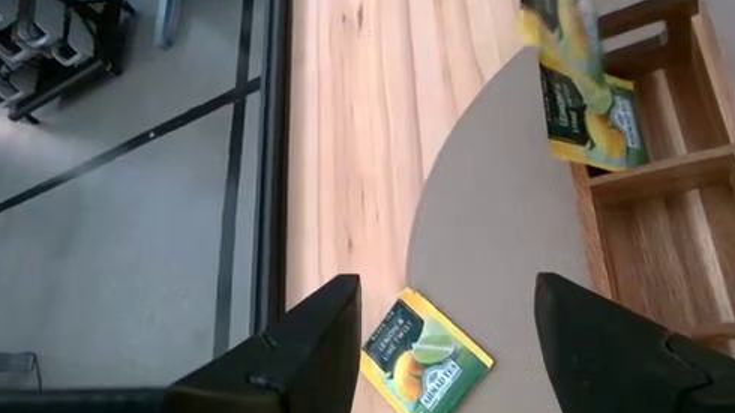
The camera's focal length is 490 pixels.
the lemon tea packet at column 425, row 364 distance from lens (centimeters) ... 30.3
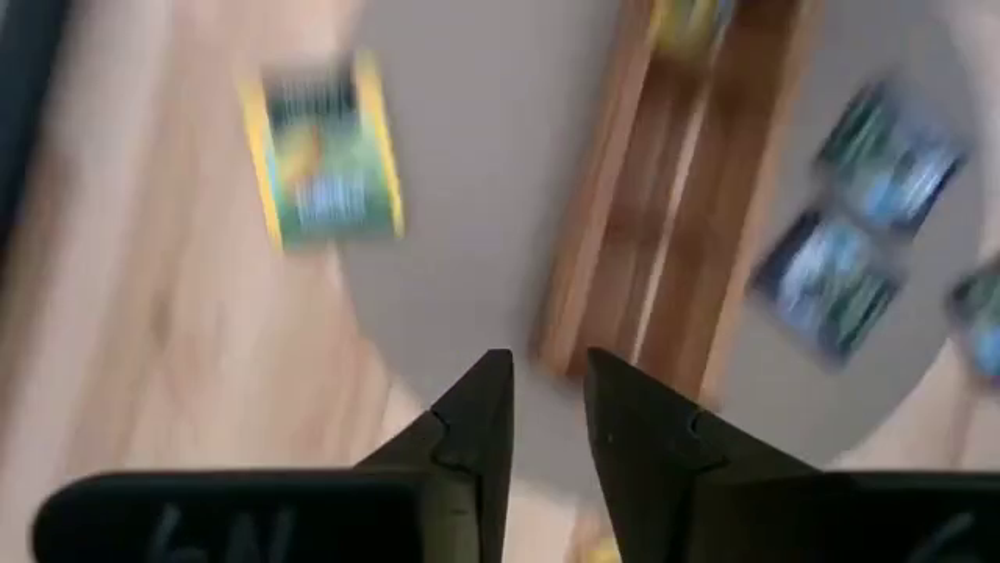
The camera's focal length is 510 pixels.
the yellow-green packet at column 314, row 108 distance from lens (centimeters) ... 23.8
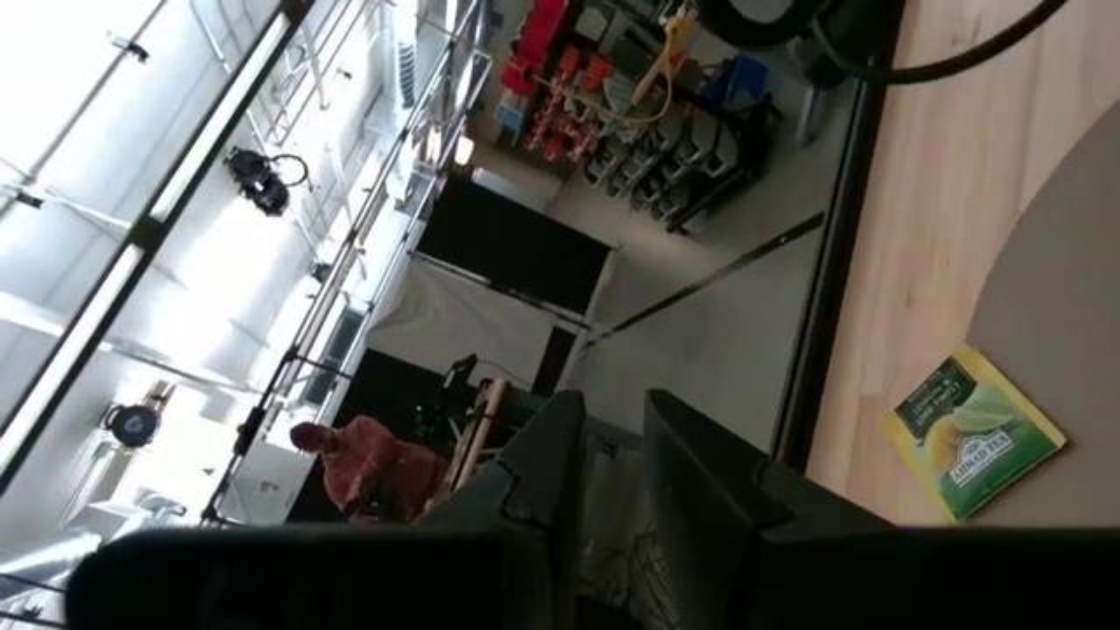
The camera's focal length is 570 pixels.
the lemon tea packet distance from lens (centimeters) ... 27.4
